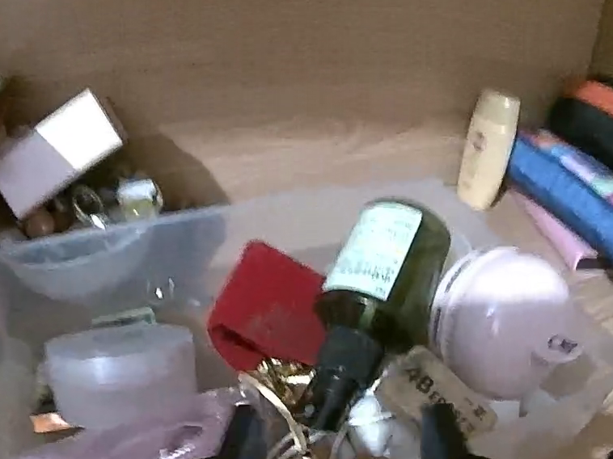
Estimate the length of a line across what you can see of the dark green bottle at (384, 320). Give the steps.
True span ≈ 4.2 cm
Opposite edges: (315, 303), (426, 331)
Span in the image = √((426 − 315)² + (331 − 303)²) = 114 px
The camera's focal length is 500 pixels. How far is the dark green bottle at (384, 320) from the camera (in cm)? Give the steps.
Distance = focal length × true span ÷ span in the image = 500 × 4.2 ÷ 114 = 18.4 cm
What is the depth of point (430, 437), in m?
0.112
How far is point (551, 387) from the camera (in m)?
0.184
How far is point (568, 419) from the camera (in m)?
0.170
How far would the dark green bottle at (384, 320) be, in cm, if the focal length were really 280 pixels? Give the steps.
Distance = focal length × true span ÷ span in the image = 280 × 4.2 ÷ 114 = 10.3 cm
